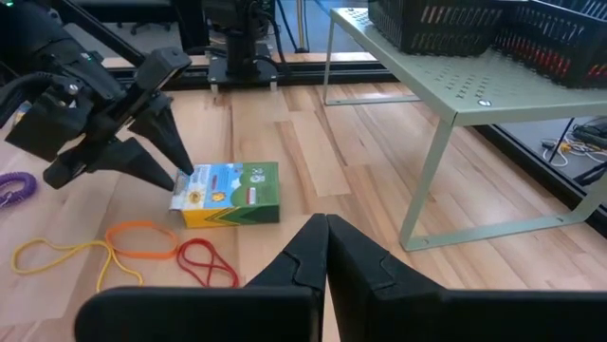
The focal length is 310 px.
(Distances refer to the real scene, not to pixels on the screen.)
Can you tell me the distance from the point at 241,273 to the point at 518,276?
0.260m

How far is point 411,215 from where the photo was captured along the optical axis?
0.282 metres

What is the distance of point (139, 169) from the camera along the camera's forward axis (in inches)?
12.16

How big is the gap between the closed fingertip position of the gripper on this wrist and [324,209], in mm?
236

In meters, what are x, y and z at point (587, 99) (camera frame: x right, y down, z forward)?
(0.226, -0.058, 0.240)

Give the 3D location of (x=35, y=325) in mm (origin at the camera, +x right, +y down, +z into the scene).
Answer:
(-204, 117, 234)

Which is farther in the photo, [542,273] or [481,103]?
[542,273]

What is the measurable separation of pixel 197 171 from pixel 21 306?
182 millimetres

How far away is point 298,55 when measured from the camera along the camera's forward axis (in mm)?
698

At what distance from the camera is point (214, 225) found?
31.5 centimetres

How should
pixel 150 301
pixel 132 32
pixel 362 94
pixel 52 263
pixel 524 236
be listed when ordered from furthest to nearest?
pixel 132 32
pixel 362 94
pixel 524 236
pixel 52 263
pixel 150 301

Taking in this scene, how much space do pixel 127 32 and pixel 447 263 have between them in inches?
133.13

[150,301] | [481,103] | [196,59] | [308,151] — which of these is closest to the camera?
[150,301]

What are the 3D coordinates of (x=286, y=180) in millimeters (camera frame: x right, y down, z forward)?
(-17, 10, 379)

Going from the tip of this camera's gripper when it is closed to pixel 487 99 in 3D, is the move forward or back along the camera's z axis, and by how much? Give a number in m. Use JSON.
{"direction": "forward", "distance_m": 0.123}

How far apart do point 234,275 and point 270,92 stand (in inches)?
15.04

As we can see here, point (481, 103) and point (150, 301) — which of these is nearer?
point (150, 301)

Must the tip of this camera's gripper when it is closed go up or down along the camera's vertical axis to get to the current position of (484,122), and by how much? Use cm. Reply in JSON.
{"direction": "up", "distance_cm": 5.6}

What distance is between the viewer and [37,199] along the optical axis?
1.104ft

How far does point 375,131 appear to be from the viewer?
47.9 centimetres

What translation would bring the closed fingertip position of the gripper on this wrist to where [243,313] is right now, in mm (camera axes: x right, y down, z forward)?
(-17, -3, -76)

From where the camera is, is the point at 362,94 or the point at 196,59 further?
the point at 196,59

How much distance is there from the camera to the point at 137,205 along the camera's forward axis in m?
0.336

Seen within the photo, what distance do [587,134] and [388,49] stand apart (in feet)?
8.532

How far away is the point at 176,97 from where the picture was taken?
0.539 m

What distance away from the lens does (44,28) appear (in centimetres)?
25.7

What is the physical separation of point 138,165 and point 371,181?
0.865ft
